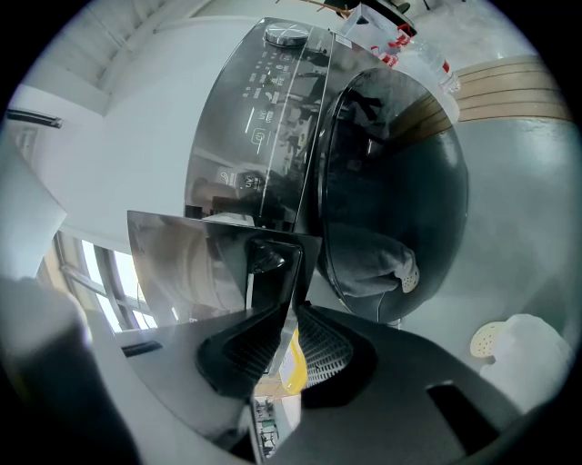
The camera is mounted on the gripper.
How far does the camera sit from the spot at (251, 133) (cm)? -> About 12.6 cm
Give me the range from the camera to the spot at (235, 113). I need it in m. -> About 0.117 m
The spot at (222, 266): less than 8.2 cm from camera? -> No
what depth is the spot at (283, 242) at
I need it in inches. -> About 4.0 in
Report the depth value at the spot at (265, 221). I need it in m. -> About 0.156 m
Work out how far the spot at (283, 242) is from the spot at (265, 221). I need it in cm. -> About 6.3 cm
